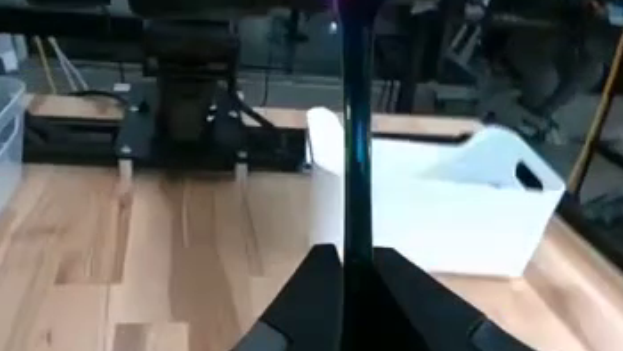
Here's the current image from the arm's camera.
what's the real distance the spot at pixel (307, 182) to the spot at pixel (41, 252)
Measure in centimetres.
25 cm.
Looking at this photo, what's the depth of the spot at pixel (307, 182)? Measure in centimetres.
57 cm.
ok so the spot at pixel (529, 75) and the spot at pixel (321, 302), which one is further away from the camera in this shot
The spot at pixel (529, 75).
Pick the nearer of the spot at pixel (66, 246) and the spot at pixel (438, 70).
The spot at pixel (66, 246).
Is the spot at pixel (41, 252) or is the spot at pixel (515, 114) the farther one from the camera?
The spot at pixel (515, 114).
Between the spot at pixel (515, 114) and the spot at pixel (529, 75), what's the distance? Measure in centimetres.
25 cm.
